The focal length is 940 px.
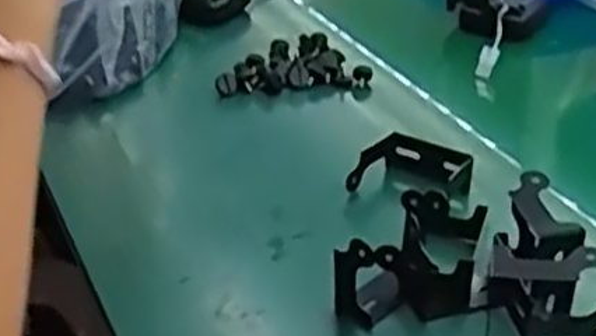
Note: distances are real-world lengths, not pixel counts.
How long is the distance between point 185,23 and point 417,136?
29.9cm

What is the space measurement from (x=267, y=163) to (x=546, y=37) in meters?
0.332

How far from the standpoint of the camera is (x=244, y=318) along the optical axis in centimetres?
50.3

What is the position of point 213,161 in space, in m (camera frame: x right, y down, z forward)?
(-0.064, -0.005, 0.713)

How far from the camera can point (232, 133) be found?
725 millimetres

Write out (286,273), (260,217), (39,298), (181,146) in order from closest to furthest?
1. (286,273)
2. (260,217)
3. (181,146)
4. (39,298)

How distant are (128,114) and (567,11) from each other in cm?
42.9

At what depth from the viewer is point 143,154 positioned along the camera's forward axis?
70.8 cm

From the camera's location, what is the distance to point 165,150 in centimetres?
72.1

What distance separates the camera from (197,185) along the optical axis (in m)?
0.693

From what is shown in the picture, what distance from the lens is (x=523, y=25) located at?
82.1cm

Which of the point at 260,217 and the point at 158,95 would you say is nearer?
the point at 260,217

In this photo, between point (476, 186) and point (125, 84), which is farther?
point (125, 84)

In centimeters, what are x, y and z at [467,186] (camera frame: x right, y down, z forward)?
(10.9, 1.2, 60.3)

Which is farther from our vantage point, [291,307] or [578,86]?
[578,86]

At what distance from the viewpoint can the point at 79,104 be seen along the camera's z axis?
70.0 cm

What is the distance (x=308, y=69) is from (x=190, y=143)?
11.1cm

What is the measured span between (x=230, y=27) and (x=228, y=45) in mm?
30

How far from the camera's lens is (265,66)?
74.9 cm

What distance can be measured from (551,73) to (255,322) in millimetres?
444

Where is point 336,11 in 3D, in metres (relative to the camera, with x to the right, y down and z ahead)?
(0.073, -0.297, 1.796)

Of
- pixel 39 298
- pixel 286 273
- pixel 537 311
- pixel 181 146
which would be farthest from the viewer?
pixel 39 298

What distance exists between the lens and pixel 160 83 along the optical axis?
2.524 ft
